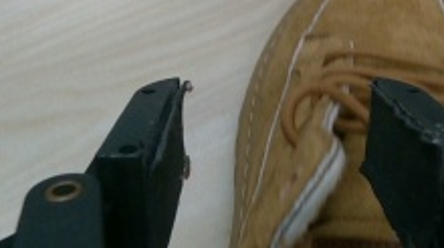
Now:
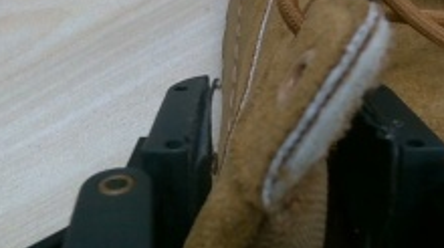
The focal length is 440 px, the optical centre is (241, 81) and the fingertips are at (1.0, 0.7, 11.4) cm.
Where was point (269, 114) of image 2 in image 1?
[274, 207]
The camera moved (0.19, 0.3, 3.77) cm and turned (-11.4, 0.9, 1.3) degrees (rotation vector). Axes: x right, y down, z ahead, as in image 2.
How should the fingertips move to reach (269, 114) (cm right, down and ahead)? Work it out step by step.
In image 1: (274, 207)
Lens distortion: small
Corrected for the turn = (274, 207) rotated by (11.4, -0.9, -1.3) degrees = (268, 116)
Parallax in y = 116 - 114 = 2 px, too small to triangulate
Estimated depth: about 7.0 cm
Right of the camera = (x - centre x) * depth / focal length = (269 - 241) * 7.0 / 440 = 0.4 cm
Down from the camera = (y - centre y) * depth / focal length = (114 - 81) * 7.0 / 440 = 0.5 cm
From the fingertips = (right, down, depth) - fingertips = (0.4, 0.5, 7.0) - (1.0, 0.7, 11.4) = (-0.6, -0.2, -4.4) cm
Between the fingers? maybe
